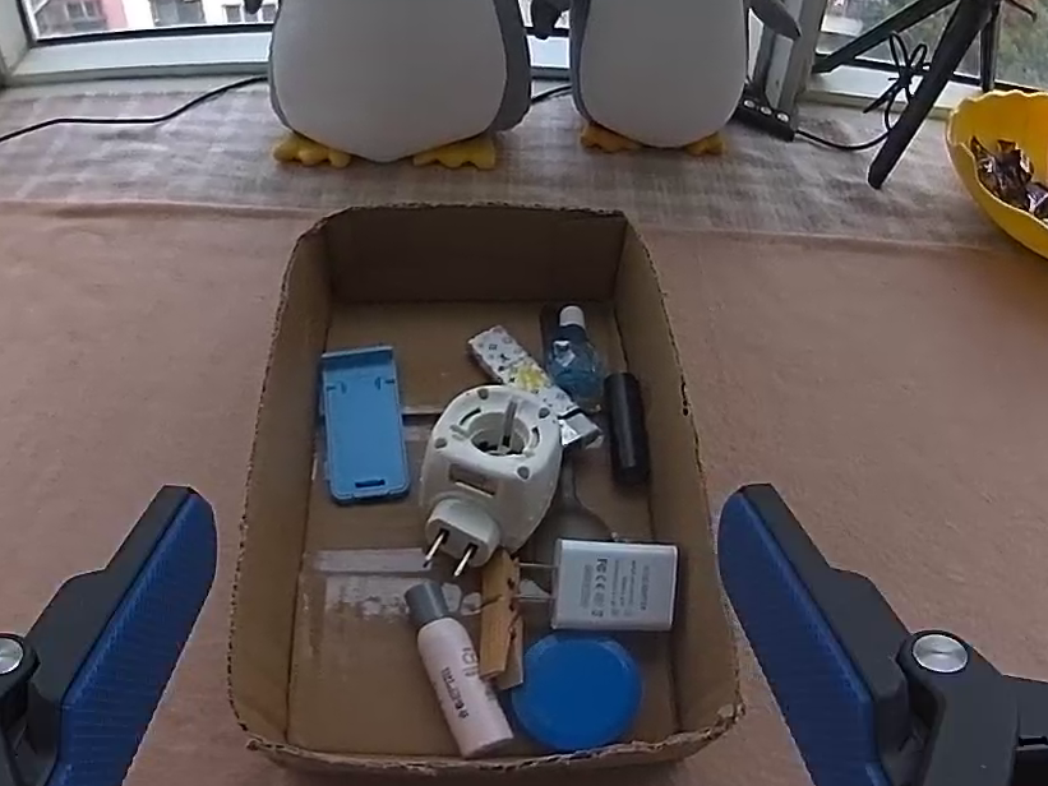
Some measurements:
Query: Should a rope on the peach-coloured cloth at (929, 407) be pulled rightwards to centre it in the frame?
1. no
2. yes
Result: 1
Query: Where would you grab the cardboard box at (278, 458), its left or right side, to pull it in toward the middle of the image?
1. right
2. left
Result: 1
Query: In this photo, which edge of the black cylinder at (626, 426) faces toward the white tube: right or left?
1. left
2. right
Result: 1
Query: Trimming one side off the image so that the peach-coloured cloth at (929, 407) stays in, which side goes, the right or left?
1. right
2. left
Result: 2
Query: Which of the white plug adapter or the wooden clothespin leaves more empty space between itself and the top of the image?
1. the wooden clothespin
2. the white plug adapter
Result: 1
